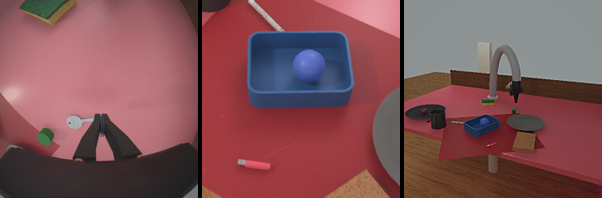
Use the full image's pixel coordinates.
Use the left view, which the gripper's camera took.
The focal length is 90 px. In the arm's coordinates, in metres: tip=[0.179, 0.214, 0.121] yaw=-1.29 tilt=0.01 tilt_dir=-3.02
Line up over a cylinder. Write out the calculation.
Cylinder: at (45, 136)
Going straight down, the gripper lands at: (99, 109)
Offset right in the picture ≈ -0.096 m
Offset up in the picture ≈ -0.049 m
Picture right, in the arm's axes = (cos(yaw), sin(yaw)) = (cos(-1.29), sin(-1.29)) = (0.277, -0.961)
Picture up, in the arm's axes = (-sin(yaw), cos(yaw)) = (0.961, 0.277)
Move = offset right × picture right + offset up × picture up = -0.096 × (0.277, -0.961) + (-0.049) × (0.961, 0.277) = (-0.074, 0.079) m
Goal = tip + move = (0.179, 0.214) + (-0.074, 0.079) = (0.105, 0.293) m
Distance to move = √((-0.074)² + 0.079²) = 0.108 m
Lined up before the move (within 0.02 m)? 0.108 ≥ 0.02, so no
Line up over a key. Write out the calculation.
Key: at (77, 121)
Going straight down, the gripper lands at: (99, 109)
Offset right in the picture ≈ -0.036 m
Offset up in the picture ≈ -0.022 m
Picture right, in the arm's axes = (cos(yaw), sin(yaw)) = (cos(-1.29), sin(-1.29)) = (0.277, -0.961)
Picture up, in the arm's axes = (-sin(yaw), cos(yaw)) = (0.961, 0.277)
Move = offset right × picture right + offset up × picture up = -0.036 × (0.277, -0.961) + (-0.022) × (0.961, 0.277) = (-0.031, 0.029) m
Goal = tip + move = (0.179, 0.214) + (-0.031, 0.029) = (0.148, 0.243) m
Distance to move = √((-0.031)² + 0.029²) = 0.042 m
Lined up before the move (within 0.02 m)? 0.042 ≥ 0.02, so no
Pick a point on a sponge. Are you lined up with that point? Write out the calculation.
Sponge: at (48, 10)
Going straight down, the gripper lands at: (99, 109)
Offset right in the picture ≈ -0.080 m
Offset up in the picture ≈ 0.164 m
Picture right, in the arm's axes = (cos(yaw), sin(yaw)) = (cos(-1.29), sin(-1.29)) = (0.277, -0.961)
Picture up, in the arm's axes = (-sin(yaw), cos(yaw)) = (0.961, 0.277)
Move = offset right × picture right + offset up × picture up = -0.080 × (0.277, -0.961) + 0.164 × (0.961, 0.277) = (0.135, 0.122) m
Goal = tip + move = (0.179, 0.214) + (0.135, 0.122) = (0.314, 0.336) m
Distance to move = √(0.135² + 0.122²) = 0.182 m
Lined up (within 0.02 m)? 0.182 ≥ 0.02, so no
